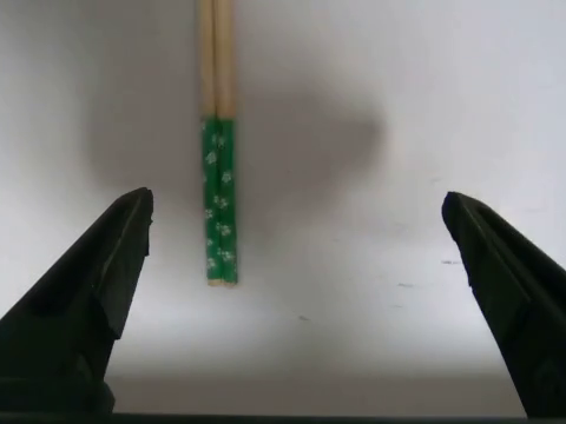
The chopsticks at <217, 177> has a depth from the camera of 17 centimeters.
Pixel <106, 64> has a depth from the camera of 16 centimeters.
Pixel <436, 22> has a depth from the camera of 17 centimeters.
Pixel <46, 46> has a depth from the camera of 15 centimeters.
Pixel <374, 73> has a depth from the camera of 17 centimeters.
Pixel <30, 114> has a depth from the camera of 16 centimeters.
